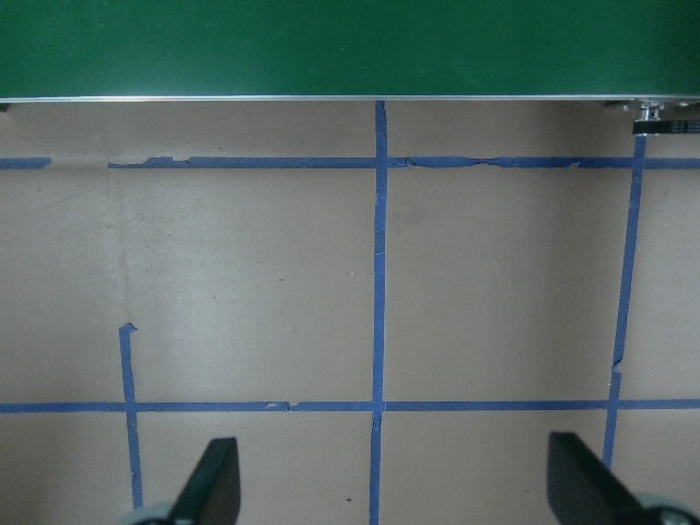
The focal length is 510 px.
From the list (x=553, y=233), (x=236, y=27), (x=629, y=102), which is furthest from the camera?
(x=553, y=233)

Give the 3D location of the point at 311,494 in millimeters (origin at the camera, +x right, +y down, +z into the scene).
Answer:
(-45, 244, 529)

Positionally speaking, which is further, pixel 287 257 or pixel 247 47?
pixel 287 257

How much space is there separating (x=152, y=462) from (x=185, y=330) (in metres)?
0.147

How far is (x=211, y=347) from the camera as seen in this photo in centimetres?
49.9

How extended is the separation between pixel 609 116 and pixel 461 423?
0.329 metres

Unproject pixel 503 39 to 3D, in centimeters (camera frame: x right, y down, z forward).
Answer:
(11.4, -16.9, 38.5)

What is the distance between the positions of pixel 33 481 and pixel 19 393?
0.099 m

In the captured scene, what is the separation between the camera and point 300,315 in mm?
494

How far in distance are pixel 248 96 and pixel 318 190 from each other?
0.383ft

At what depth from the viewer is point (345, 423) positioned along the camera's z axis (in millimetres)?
515

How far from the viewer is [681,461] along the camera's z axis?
52.8 cm

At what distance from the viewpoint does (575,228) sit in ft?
1.582

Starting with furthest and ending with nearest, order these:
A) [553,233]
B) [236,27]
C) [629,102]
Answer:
[553,233], [629,102], [236,27]

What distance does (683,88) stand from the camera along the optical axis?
1.285ft

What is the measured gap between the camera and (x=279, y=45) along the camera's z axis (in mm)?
381

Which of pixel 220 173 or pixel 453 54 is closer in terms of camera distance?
pixel 453 54

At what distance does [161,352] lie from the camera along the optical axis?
499 millimetres

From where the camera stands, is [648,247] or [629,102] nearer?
[629,102]

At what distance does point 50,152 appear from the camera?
1.517ft

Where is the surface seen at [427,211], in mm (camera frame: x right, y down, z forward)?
(69, -47, 477)

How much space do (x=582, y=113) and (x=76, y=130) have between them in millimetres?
463

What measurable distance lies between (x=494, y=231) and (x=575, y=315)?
0.389ft
